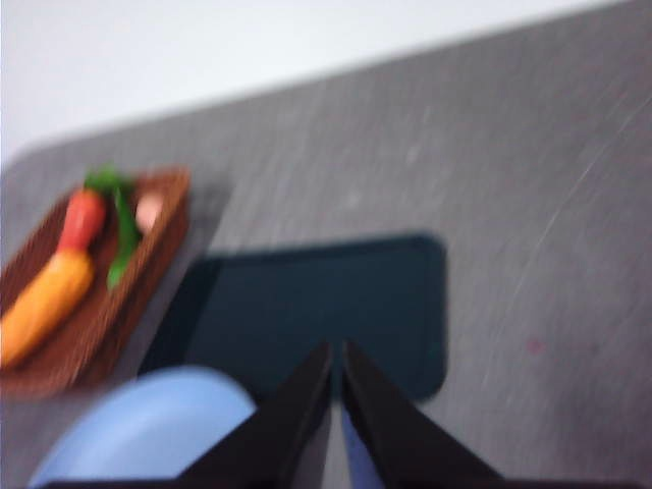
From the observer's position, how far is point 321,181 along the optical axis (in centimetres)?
53.5

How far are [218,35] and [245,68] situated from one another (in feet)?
0.208

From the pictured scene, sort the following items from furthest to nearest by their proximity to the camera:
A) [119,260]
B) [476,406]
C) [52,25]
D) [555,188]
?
[52,25], [119,260], [555,188], [476,406]

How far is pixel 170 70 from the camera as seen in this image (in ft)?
2.597

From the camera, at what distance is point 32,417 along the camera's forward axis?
1.383ft

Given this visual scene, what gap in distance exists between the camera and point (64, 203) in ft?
1.875

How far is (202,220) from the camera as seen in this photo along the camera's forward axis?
557mm

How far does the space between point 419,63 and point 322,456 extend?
651mm

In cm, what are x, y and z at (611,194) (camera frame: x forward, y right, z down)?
(39.0, 23.4, -4.1)

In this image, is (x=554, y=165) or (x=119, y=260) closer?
(x=554, y=165)

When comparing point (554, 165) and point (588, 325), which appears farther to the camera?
point (554, 165)

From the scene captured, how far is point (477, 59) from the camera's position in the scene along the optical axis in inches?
24.27

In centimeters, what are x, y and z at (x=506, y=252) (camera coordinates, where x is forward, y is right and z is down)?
(38.3, 14.4, 0.8)

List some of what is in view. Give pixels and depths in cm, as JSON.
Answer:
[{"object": "tray", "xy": [317, 305], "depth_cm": 40.1}]

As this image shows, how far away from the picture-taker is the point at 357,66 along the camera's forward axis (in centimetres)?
72.7

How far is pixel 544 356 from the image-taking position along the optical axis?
0.313m

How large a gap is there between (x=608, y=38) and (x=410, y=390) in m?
0.502

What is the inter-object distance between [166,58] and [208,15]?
0.377ft
